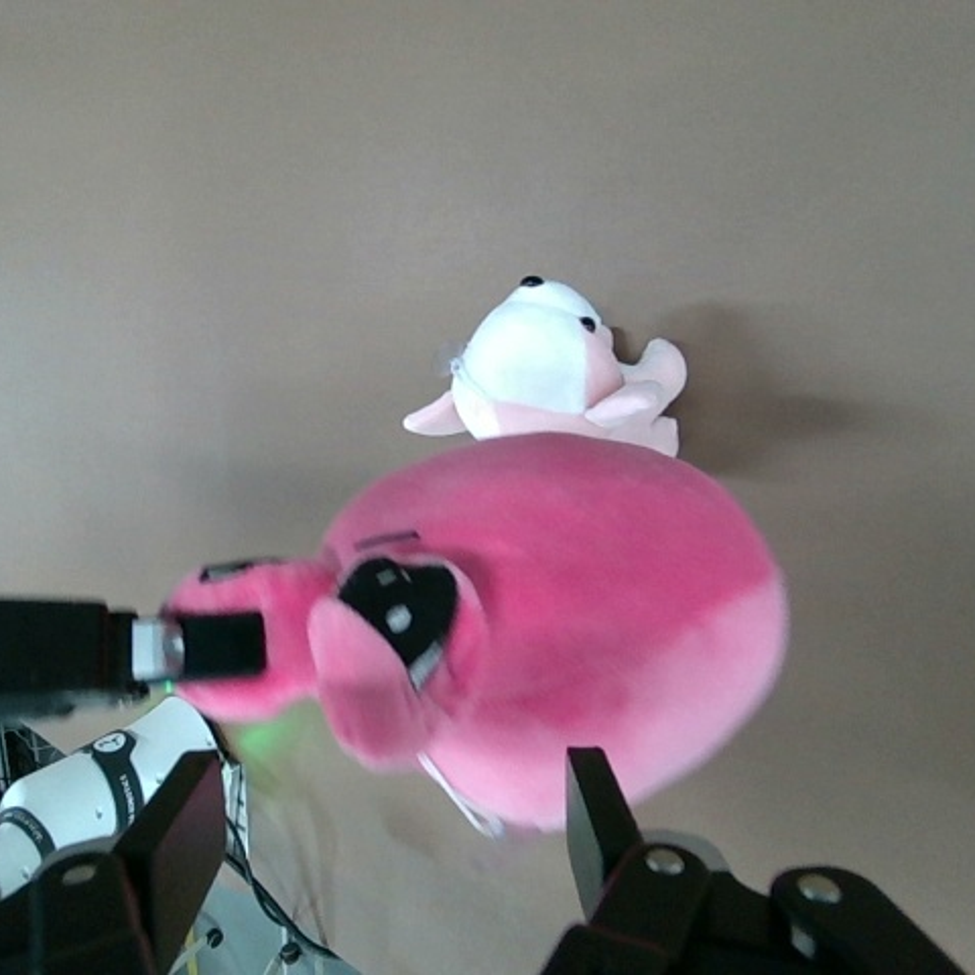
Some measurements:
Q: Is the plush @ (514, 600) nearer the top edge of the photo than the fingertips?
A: Yes.
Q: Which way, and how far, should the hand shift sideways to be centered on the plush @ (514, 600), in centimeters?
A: 3.5cm right.
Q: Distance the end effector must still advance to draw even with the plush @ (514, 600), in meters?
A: Close to 0.107m.
